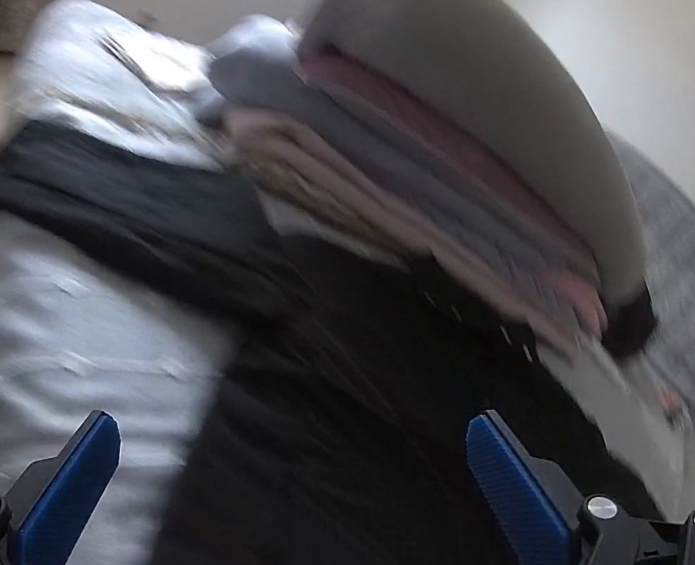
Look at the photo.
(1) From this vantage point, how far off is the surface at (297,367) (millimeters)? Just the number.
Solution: 343
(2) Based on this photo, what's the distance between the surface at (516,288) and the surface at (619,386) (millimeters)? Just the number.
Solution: 628
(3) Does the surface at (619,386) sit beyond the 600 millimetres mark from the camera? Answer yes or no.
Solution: Yes
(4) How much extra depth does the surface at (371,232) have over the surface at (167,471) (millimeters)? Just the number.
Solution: 458
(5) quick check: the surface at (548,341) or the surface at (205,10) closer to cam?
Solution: surface at (548,341)
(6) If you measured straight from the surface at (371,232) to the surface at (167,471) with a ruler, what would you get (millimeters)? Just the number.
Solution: 517
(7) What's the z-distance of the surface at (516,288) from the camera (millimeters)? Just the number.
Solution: 772
